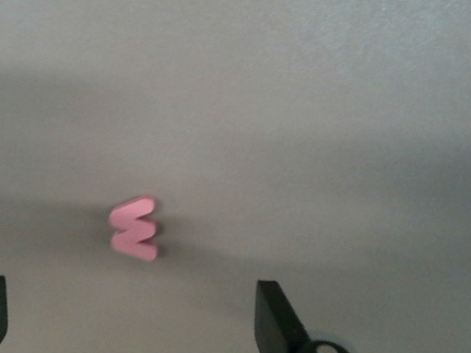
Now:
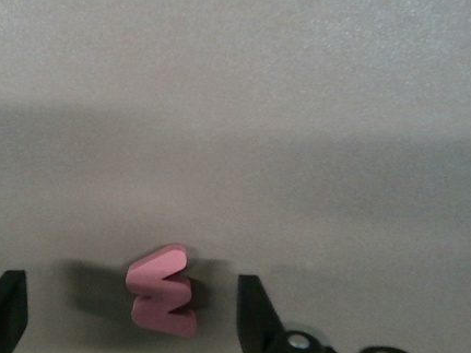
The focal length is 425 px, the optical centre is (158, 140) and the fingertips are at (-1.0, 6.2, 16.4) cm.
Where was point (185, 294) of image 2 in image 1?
[151, 230]
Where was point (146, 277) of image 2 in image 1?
[123, 216]
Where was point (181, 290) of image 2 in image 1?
[149, 227]
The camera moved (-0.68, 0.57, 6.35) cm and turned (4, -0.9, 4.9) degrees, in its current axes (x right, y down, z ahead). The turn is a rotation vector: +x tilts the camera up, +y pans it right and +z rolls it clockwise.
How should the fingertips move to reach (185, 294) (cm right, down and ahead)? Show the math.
In image 1: (151, 230)
Lens distortion: small
Corrected for the turn = (151, 230) rotated by (-4, 0.9, -4.9) degrees = (167, 261)
Parallax in y = 261 - 294 = -33 px
Pixels from centre = 261 - 140 = 121 px
Depth = (focal length × move down - pixels from centre × move ahead) / parallax = (425 × 0.57 - 121 × 6.35) / (-33) = (242.25 - 768.35) / (-33) = -526.1 / (-33) = 15.9 cm
Right of the camera = (x - centre x) × depth / focal length = (185 - 158) × 15.9 / 425 = 1.0 cm
Down from the camera = (y - centre y) × depth / focal length = (294 - 140) × 15.9 / 425 = 5.8 cm
From the fingertips = (right, down, depth) - fingertips = (1.0, 5.8, 15.9) - (-1.0, 6.2, 16.4) = (2.0, -0.4, -0.5) cm
If I closed now, would that point be between the fingertips? maybe
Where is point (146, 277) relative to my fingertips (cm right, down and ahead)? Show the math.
In image 1: (123, 216)
Lens distortion: small
Corrected for the turn = (123, 216) rotated by (-4, 0.9, -4.9) degrees = (137, 249)
Parallax in y = 249 - 277 = -28 px
Pixels from centre = 249 - 140 = 109 px
Depth = (focal length × move down - pixels from centre × move ahead) / parallax = (425 × 0.57 - 109 × 6.35) / (-28) = (242.25 - 692.15) / (-28) = -449.9 / (-28) = 16.1 cm
Right of the camera = (x - centre x) × depth / focal length = (146 - 158) × 16.1 / 425 = -0.5 cm
Down from the camera = (y - centre y) × depth / focal length = (277 - 140) × 16.1 / 425 = 5.2 cm
From the fingertips = (right, down, depth) - fingertips = (-0.5, 5.2, 16.1) - (-1.0, 6.2, 16.4) = (0.5, -1.0, -0.3) cm
If I closed now, would that point be between the fingertips? maybe
